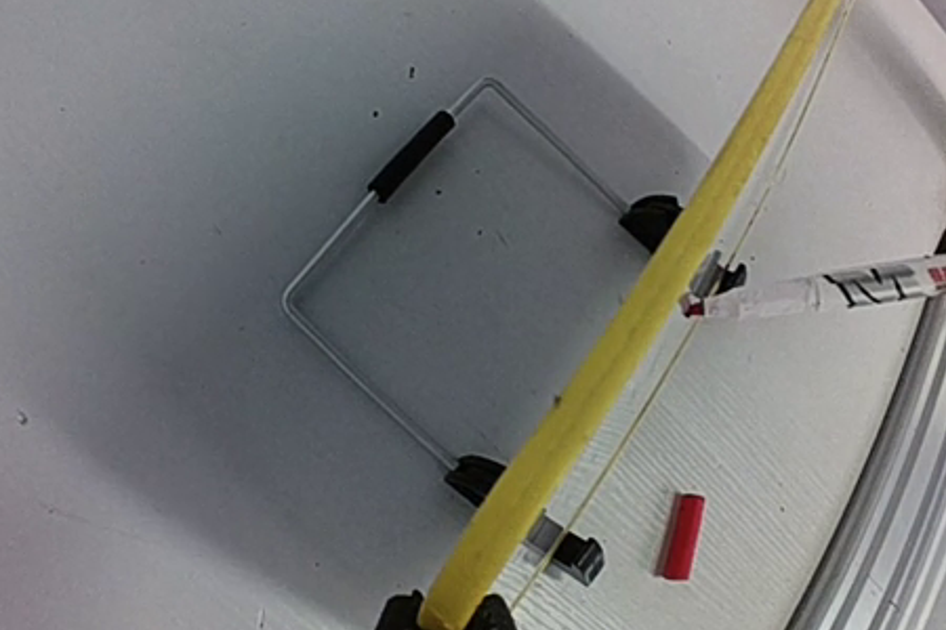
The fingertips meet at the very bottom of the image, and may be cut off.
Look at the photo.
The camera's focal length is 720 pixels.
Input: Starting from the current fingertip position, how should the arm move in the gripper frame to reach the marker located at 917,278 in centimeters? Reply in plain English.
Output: 11.5 centimetres to the right, 1.7 centimetres up and 7.3 centimetres forward from the fingertips.
